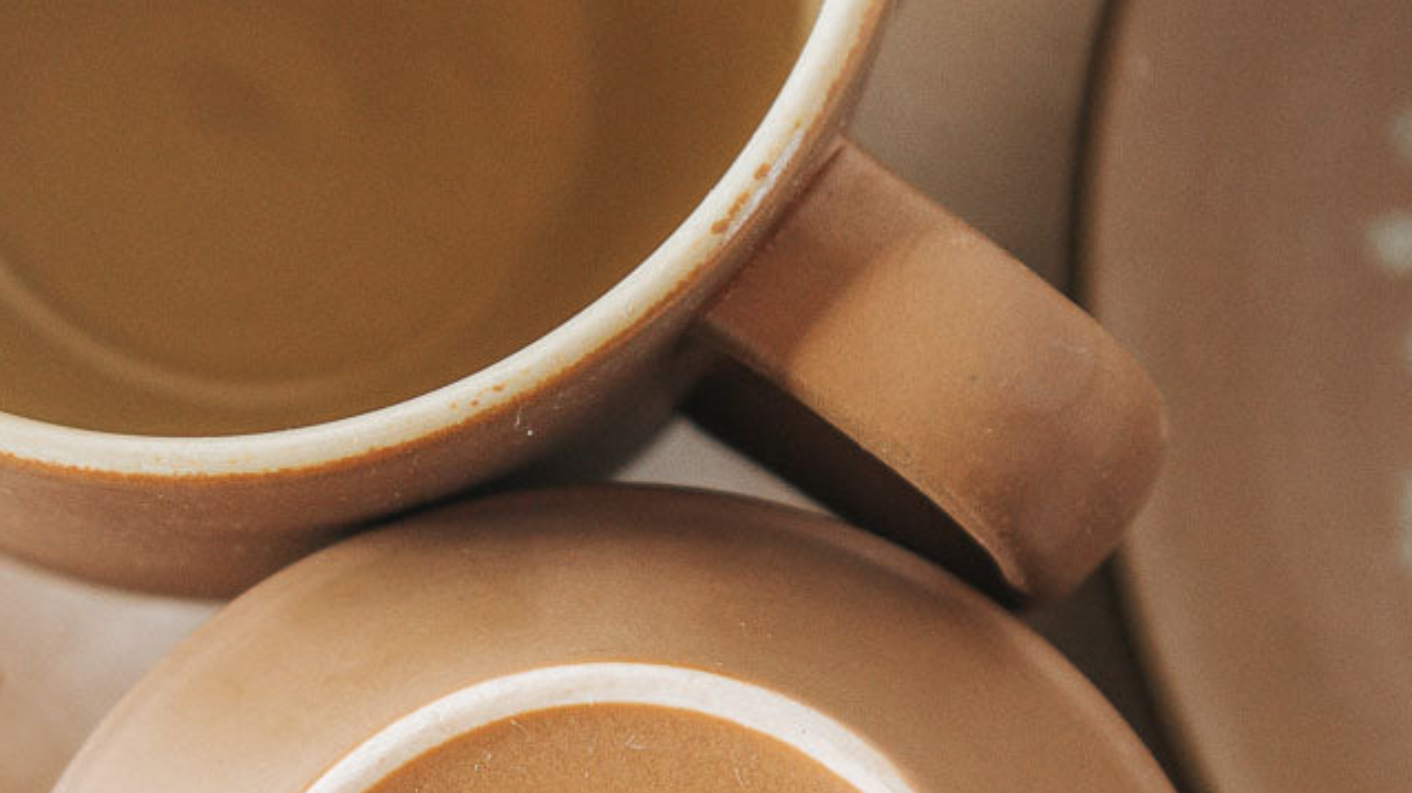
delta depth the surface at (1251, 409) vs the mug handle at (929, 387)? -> 5.2 centimeters
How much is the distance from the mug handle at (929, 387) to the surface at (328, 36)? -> 8.4 centimeters
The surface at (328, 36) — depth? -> 27.8 centimeters
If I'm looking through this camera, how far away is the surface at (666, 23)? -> 27.2 centimeters
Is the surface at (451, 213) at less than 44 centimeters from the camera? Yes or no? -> Yes
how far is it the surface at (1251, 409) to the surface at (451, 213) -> 6.2 centimeters
